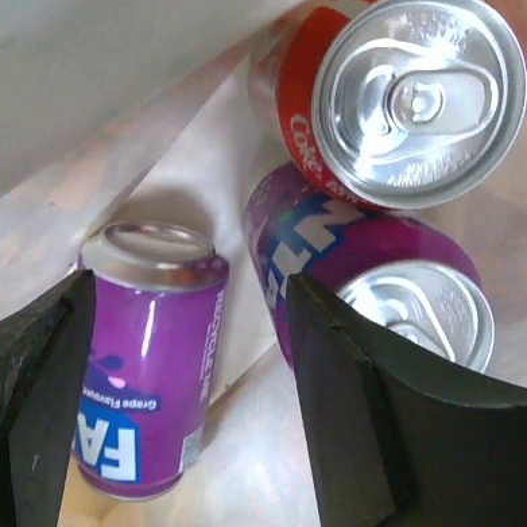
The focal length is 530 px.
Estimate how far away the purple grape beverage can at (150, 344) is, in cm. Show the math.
Real size ≈ 11.9 cm
Edges: (145, 497), (155, 222)
Size in the image = √((155 - 145)² + (497 - 222)²) = 275 px
Depth = focal length · real size / size in the image = 530 · 11.9 / 275 = 22.9 cm
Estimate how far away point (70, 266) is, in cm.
22.6
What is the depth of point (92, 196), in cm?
21.7
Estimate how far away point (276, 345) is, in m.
0.277
